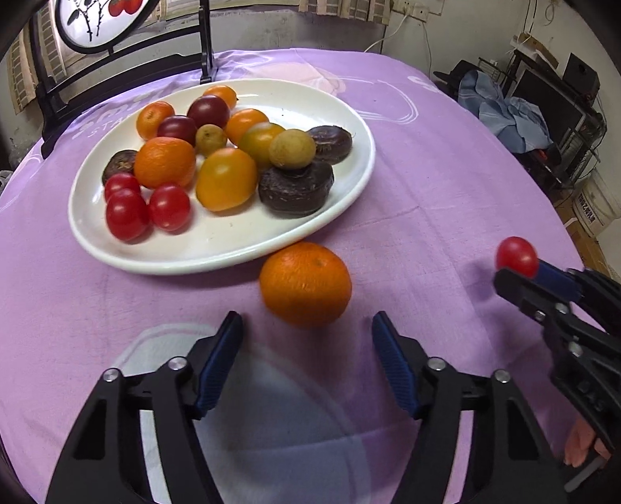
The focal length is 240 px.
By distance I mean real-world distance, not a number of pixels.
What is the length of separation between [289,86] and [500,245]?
25.2 cm

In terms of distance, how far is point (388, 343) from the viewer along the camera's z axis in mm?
93

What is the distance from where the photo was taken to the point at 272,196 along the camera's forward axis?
0.13 m

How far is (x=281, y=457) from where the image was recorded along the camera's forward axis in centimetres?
8.6

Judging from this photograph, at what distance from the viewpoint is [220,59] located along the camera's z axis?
13.73 inches

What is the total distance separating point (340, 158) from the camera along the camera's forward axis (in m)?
0.18

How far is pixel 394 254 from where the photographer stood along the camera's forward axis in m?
0.15

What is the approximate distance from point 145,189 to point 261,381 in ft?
0.49

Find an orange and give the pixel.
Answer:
(306, 284)

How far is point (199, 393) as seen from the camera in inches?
2.47

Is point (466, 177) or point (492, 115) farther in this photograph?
point (492, 115)

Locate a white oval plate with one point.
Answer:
(352, 181)

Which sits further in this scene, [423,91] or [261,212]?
[423,91]

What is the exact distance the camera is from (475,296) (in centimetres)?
14.1

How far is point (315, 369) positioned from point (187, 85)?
0.42 m

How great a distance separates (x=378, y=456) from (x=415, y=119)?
0.33m

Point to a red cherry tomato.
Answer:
[516, 257]

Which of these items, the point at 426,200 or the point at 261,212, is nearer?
the point at 261,212

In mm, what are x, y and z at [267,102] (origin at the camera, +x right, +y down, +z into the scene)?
(-48, -167, 231)

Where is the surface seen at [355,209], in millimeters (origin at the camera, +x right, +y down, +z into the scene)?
(32, -31, 170)
